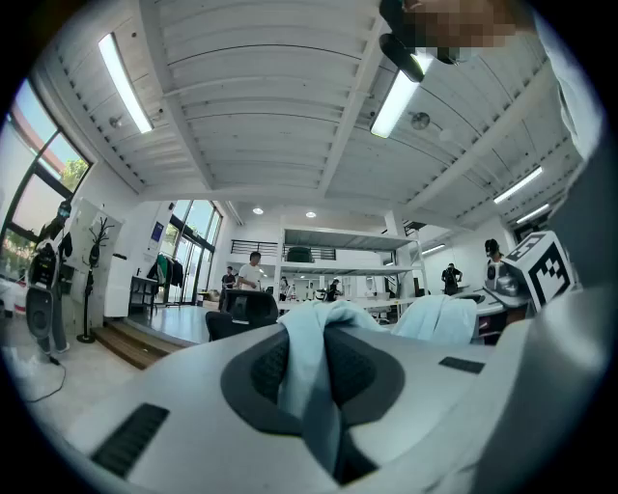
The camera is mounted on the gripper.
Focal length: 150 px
nearer item, the chair seen at (x=242, y=313) vs the spot at pixel (x=399, y=220)	The chair seen at (x=242, y=313).
the spot at pixel (x=412, y=147) or the spot at pixel (x=344, y=186) farther away	The spot at pixel (x=344, y=186).
the spot at pixel (x=176, y=247) camera depth	3.8 m.
the spot at pixel (x=440, y=197) observed depth	2.4 m.
measured depth of the spot at pixel (x=204, y=229)	5.5 m.
distance camera to the spot at pixel (x=415, y=187)	2.3 m.
est. distance the spot at pixel (x=344, y=186) to the chair seen at (x=242, y=313)	2.5 m.
